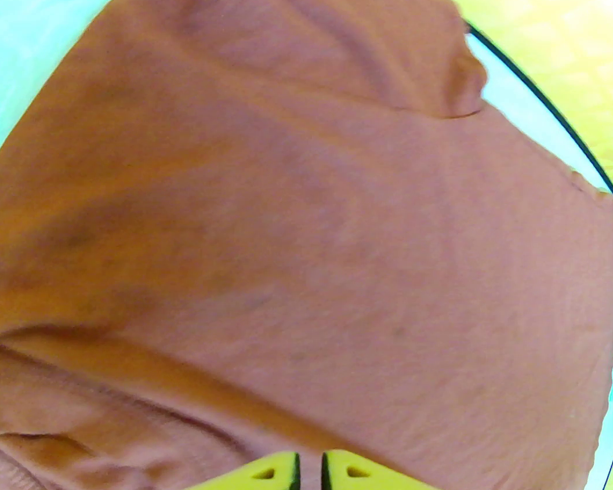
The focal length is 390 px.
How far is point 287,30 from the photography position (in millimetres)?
159

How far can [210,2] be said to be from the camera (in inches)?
5.50

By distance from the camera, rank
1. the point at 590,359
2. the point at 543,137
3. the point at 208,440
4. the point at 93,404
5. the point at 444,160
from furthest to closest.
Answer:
1. the point at 590,359
2. the point at 543,137
3. the point at 444,160
4. the point at 208,440
5. the point at 93,404

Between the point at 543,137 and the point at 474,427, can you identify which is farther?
the point at 543,137

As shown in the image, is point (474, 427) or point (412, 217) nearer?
point (412, 217)

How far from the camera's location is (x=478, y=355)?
21.7 cm

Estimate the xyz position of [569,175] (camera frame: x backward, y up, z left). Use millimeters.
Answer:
(-323, 74, -271)

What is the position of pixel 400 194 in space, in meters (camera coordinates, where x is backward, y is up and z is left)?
(-0.186, 0.025, -0.046)

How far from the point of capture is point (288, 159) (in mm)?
155

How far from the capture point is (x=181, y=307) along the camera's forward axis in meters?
0.130

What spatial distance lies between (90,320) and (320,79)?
13.8cm

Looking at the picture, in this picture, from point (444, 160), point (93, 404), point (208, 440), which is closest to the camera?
point (93, 404)

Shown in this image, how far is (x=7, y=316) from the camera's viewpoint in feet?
0.315

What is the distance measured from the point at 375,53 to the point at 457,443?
23.4cm

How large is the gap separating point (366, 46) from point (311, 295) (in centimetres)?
13.1

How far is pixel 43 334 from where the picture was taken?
0.103 m

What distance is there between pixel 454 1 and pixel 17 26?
27.6 cm

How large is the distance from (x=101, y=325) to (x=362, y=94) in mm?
152

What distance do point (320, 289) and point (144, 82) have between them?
10.9 cm

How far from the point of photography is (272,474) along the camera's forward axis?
0.073 metres

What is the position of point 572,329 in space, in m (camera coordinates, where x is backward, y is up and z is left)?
(-0.313, -0.081, -0.269)

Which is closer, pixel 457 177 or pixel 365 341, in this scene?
pixel 365 341

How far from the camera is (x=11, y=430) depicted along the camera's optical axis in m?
0.092
